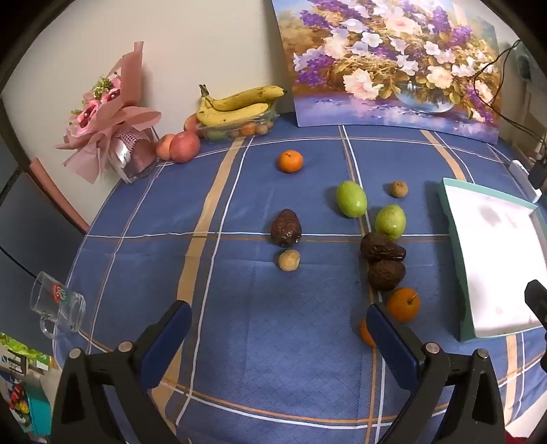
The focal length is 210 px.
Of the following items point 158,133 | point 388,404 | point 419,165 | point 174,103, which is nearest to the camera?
point 388,404

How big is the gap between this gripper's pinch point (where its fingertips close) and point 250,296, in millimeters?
107

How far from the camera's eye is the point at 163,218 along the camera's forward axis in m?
0.337

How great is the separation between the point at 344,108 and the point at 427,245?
1.085 feet

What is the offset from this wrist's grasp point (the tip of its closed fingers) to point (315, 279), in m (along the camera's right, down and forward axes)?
(0.043, 0.009, 0.096)

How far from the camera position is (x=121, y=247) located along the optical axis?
32.5 centimetres

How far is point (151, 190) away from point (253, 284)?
0.348 metres

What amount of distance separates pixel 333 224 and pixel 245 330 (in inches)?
6.54

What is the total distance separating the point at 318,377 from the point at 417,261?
0.563 ft

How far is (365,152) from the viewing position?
326 mm

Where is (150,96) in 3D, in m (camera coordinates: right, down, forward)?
(-0.358, -0.409, 0.409)

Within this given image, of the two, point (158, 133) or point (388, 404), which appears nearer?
point (388, 404)

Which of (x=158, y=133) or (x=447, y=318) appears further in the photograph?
(x=158, y=133)

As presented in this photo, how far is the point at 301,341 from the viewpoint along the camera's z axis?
0.192 m

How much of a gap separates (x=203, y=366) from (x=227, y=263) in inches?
5.16

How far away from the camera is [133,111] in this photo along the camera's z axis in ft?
1.005

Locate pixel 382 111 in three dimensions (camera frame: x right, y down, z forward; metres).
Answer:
(0.233, -0.282, 0.354)

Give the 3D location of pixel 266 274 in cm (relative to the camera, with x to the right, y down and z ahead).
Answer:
(-1.2, 3.9, 24.2)

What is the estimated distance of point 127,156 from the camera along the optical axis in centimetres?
34.5

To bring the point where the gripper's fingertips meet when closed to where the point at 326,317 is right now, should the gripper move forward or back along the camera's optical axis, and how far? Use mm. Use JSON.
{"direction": "forward", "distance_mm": 71}

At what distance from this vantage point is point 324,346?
185 millimetres

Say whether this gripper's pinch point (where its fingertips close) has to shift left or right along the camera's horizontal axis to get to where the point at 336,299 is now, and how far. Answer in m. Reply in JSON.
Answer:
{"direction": "right", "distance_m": 0.063}

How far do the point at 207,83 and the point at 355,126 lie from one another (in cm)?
37.6

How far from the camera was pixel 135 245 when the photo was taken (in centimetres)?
31.6

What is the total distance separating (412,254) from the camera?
215mm

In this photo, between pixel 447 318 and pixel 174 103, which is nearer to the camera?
pixel 447 318

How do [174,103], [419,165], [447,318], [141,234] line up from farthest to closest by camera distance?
[174,103]
[141,234]
[419,165]
[447,318]
